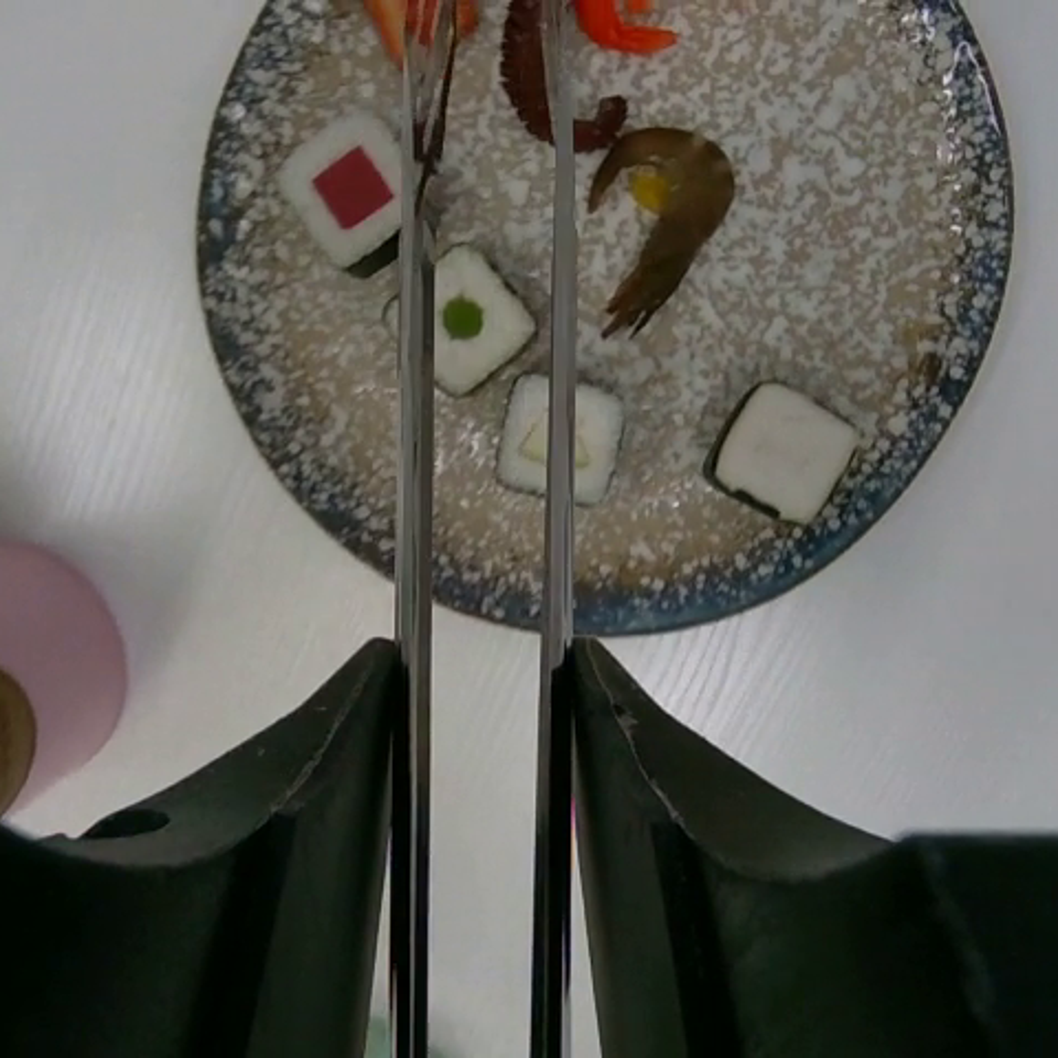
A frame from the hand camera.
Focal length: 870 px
**Question:** To retreat from the speckled plate at (845, 285), should a gripper at the image's centre head left or right in the picture?
Options: left | right
**Answer:** left

**Question:** Which side of the shrimp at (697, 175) do I nudge, right or left, so it ends up farther from the middle of the image?
Options: left | right
**Answer:** left

